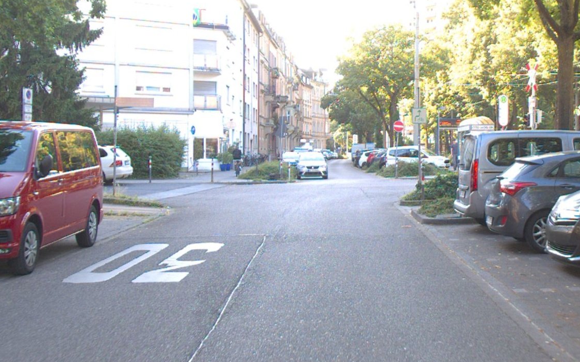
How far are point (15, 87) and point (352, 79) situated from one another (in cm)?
3400

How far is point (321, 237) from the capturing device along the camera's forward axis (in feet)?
48.3

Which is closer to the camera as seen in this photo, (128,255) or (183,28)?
(128,255)

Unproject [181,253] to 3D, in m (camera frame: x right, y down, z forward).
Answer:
(-1.66, 1.05, 12.95)

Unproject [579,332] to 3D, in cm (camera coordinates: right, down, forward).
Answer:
(257, 128, 725)

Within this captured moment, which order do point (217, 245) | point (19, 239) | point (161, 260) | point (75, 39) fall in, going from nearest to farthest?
point (19, 239), point (161, 260), point (217, 245), point (75, 39)

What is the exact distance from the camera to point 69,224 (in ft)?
41.7

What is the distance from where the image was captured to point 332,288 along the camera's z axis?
31.2 feet

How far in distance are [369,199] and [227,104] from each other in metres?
43.2

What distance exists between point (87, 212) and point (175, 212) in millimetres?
7396

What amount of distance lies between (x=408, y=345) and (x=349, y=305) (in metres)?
1.67

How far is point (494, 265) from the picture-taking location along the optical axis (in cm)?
1113

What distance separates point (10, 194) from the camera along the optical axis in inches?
420

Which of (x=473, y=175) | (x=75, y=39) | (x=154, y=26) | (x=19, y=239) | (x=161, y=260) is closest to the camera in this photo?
(x=19, y=239)

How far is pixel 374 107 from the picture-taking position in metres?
77.6

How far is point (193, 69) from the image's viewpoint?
58.4m

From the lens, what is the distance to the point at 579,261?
32.6ft

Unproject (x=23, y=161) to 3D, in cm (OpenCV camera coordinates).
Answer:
(-389, -28, 1250)

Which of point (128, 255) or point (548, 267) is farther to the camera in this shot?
point (128, 255)

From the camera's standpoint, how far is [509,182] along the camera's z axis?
12.6 m

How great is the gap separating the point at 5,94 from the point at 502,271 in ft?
99.2

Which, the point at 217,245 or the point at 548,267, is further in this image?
the point at 217,245

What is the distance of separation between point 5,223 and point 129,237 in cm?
506
